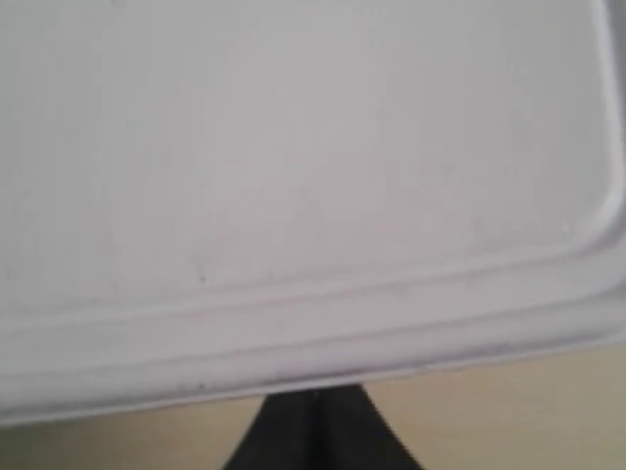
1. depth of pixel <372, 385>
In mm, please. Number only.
162
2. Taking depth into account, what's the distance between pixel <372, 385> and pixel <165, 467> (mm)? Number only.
52
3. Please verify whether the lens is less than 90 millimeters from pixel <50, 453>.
nope
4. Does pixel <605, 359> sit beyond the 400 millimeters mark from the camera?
nope
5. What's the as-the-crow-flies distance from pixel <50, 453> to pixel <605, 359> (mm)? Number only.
129
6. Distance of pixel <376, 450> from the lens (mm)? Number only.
89
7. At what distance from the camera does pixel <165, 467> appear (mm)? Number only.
163
